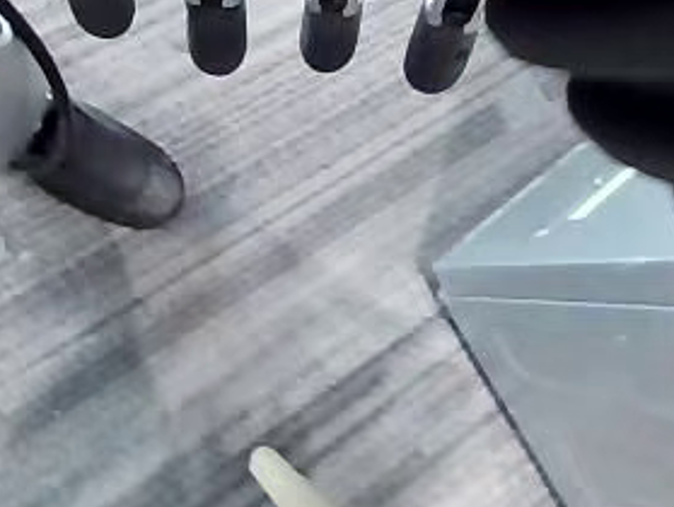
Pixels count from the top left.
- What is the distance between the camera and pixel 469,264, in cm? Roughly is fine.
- 58 cm or so.
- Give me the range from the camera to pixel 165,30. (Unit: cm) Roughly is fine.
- Its depth is about 58 cm.
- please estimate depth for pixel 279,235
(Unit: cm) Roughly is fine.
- Roughly 60 cm from the viewpoint.
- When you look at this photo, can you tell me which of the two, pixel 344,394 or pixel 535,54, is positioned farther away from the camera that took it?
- The farther one is pixel 344,394.
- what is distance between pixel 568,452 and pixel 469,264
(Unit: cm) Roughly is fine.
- The distance is about 17 cm.
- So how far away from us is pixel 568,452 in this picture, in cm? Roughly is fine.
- Pixel 568,452 sits about 60 cm away.
